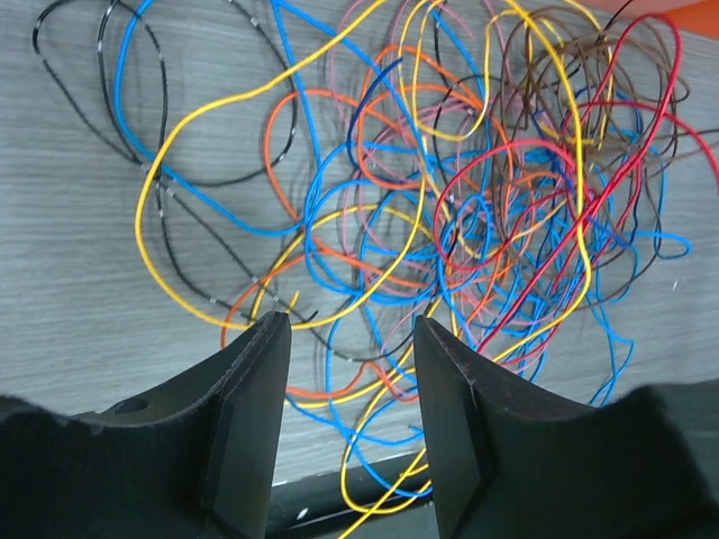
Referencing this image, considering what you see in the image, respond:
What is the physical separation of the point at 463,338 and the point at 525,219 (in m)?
0.08

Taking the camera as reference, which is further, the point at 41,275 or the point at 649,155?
the point at 649,155

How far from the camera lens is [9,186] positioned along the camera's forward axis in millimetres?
163

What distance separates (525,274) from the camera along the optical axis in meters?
0.28

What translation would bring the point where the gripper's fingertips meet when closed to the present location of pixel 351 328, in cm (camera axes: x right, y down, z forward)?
(-0.2, 1.2, 8.7)

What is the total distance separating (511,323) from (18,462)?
0.914 ft

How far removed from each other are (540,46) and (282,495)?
28.8 centimetres

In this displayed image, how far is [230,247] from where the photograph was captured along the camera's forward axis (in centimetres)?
20.2

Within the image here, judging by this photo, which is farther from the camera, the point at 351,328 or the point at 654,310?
the point at 654,310

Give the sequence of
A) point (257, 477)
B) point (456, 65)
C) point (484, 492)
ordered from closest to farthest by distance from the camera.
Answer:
point (484, 492) < point (257, 477) < point (456, 65)

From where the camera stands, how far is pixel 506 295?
0.27m

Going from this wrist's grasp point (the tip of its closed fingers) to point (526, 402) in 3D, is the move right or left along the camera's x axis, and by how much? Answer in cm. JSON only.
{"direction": "right", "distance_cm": 3.2}

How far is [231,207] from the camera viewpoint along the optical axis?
19.8cm

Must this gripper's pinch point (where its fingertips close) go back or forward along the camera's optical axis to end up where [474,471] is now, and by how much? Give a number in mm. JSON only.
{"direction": "back", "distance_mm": 76}

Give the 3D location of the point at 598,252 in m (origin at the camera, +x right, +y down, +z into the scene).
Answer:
(0.163, -0.014, 0.300)

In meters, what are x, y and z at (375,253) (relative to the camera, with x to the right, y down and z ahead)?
(0.008, -0.010, 0.231)

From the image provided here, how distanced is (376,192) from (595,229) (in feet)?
0.55

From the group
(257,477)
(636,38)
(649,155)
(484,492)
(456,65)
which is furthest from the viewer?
(649,155)

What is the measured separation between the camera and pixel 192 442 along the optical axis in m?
0.06

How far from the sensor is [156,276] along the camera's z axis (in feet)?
0.59

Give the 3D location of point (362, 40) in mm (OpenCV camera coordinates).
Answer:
(1, -108, 205)

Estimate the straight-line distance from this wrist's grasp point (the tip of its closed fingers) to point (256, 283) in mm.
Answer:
75

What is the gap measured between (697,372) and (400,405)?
1.017 feet

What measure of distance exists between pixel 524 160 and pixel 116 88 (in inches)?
8.22

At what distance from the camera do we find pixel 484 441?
0.07 meters

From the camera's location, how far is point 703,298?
0.37m

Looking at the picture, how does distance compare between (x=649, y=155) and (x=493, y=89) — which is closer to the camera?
(x=493, y=89)
